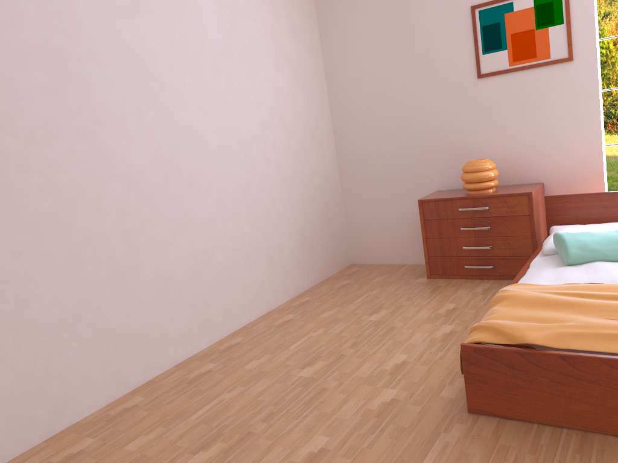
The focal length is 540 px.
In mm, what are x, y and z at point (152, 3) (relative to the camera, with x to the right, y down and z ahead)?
(-910, -1324, 3110)

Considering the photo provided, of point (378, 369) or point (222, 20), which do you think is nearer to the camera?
point (378, 369)

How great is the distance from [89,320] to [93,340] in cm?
11

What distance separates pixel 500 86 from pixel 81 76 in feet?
9.32

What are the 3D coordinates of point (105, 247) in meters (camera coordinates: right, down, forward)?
(-1.06, 0.08, 2.80)

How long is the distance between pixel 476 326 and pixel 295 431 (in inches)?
34.5

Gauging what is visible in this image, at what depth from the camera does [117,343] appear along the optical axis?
2.84 meters

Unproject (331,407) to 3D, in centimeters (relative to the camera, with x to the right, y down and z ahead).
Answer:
(10, 79, 240)

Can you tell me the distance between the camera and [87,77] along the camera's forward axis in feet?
8.99

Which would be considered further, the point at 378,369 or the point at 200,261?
the point at 200,261

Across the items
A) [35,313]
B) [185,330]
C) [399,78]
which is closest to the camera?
[35,313]

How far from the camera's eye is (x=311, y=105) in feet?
14.7

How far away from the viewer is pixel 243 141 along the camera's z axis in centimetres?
374

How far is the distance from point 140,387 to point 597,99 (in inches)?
135

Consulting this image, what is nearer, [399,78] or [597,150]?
[597,150]

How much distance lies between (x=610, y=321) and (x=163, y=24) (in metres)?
2.80

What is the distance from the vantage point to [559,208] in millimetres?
3655

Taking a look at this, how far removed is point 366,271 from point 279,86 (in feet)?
5.60

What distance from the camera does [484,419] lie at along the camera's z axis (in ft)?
6.95

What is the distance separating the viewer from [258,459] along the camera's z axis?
2084mm

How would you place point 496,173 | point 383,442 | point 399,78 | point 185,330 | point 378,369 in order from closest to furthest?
point 383,442
point 378,369
point 185,330
point 496,173
point 399,78

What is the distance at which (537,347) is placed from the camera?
2.04m

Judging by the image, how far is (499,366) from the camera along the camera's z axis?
2064mm
